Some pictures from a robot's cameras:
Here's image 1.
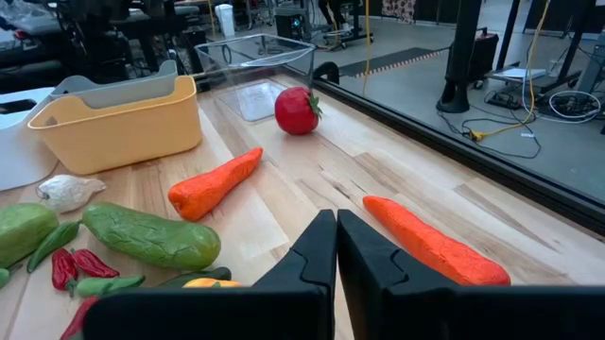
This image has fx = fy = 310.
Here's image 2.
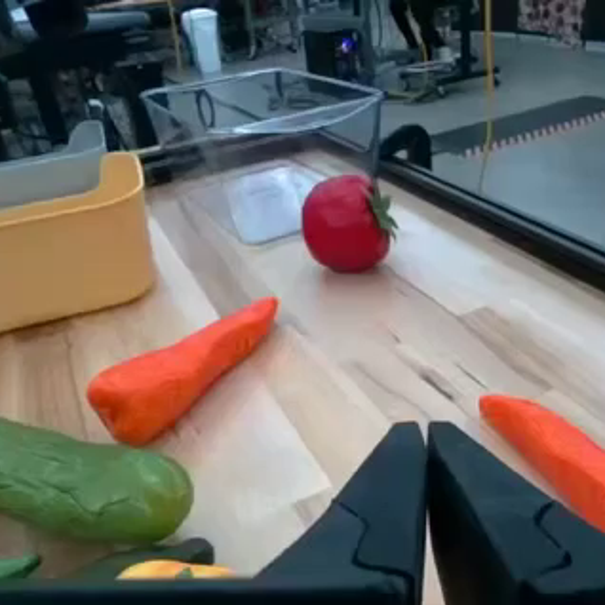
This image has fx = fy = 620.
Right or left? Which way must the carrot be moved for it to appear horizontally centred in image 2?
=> right
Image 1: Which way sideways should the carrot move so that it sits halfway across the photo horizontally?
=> right
